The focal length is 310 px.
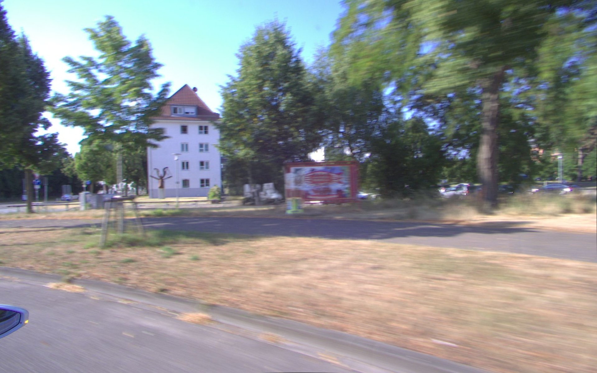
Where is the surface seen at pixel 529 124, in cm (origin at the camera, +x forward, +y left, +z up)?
(1863, -1410, 398)

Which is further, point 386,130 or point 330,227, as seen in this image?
point 386,130

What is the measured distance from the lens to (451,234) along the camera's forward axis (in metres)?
8.40

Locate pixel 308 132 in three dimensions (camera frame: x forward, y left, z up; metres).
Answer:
(15.13, -0.48, 2.86)

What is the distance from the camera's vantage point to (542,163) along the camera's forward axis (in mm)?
18215

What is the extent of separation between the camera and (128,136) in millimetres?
7412

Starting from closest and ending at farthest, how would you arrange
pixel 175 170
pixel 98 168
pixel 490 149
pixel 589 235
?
pixel 589 235, pixel 490 149, pixel 175 170, pixel 98 168

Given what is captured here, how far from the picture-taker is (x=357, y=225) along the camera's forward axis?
10.5m

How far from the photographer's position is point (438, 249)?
673 centimetres

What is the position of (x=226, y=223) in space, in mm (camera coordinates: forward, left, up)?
(12346, 2927, -1196)

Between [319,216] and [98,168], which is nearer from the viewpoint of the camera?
[319,216]

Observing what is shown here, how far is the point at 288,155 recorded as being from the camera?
594 inches

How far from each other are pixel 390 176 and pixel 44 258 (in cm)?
1992

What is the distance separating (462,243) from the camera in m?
7.34

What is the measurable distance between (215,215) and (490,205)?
1216 centimetres

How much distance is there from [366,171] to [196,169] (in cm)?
3512

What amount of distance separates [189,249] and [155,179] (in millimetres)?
43676

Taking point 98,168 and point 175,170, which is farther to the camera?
point 98,168

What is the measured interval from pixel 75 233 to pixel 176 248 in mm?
5782

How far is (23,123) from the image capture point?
11593 millimetres

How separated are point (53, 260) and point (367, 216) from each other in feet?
32.9

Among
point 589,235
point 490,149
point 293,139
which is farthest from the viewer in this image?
point 293,139

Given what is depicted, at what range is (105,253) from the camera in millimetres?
6915
